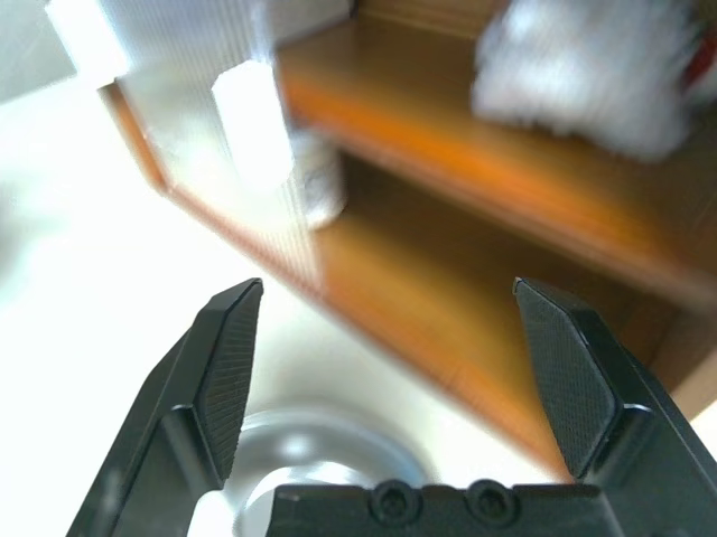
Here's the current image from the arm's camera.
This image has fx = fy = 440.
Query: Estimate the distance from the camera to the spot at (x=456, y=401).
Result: 0.272 metres
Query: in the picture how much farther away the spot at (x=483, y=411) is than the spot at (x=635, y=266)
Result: 0.126 metres
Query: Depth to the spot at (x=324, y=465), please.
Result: 0.255 metres
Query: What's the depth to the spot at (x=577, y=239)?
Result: 0.151 metres
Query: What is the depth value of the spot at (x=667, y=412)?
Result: 0.066 metres
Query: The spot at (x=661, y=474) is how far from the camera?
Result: 0.065 metres
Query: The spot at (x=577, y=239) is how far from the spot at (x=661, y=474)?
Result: 0.100 metres
